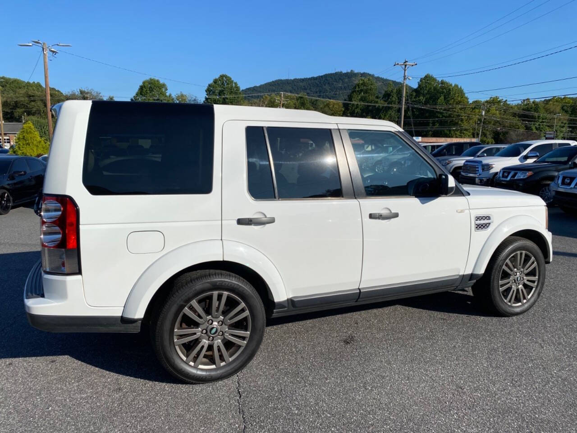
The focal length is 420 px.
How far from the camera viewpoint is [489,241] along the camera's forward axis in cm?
400

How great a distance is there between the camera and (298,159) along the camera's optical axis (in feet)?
11.0

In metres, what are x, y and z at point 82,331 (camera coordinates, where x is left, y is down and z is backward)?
(1.38, 0.77, -2.81)

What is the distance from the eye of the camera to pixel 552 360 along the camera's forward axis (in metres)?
3.40

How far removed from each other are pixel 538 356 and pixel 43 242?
12.6ft

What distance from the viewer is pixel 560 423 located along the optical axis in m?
2.62

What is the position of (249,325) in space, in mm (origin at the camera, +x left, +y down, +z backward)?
(292, 820, -3156)

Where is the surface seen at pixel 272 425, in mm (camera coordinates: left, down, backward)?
(97, 1304, -2627)

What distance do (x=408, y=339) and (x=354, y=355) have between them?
606 mm

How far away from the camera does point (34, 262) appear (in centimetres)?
626

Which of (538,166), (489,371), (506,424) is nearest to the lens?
(506,424)

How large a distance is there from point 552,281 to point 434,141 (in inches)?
2594

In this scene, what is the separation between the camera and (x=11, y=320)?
4152 millimetres

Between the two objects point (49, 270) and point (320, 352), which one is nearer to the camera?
point (49, 270)

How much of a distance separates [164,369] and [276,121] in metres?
2.09

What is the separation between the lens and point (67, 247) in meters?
2.70

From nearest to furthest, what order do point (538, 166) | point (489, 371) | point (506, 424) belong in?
point (506, 424) < point (489, 371) < point (538, 166)

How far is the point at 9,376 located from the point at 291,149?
2750 millimetres

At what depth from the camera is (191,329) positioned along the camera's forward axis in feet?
9.91

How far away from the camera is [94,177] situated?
9.11 ft

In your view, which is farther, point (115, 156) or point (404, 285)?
point (404, 285)

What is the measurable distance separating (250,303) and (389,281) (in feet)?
4.16
